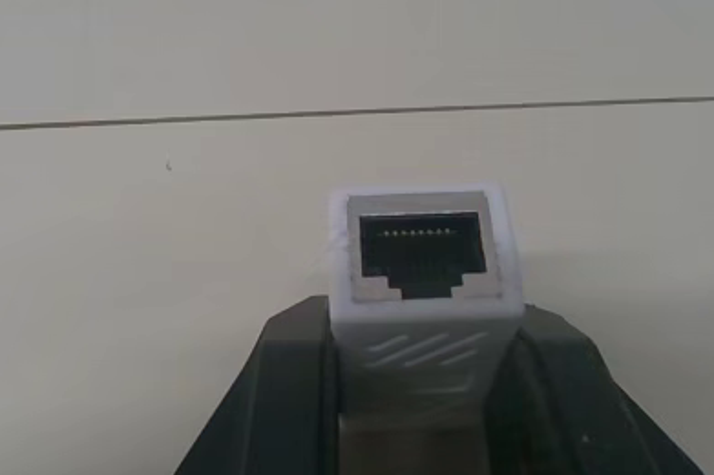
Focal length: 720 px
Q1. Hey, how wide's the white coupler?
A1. 20 mm

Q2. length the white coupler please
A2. 30 mm

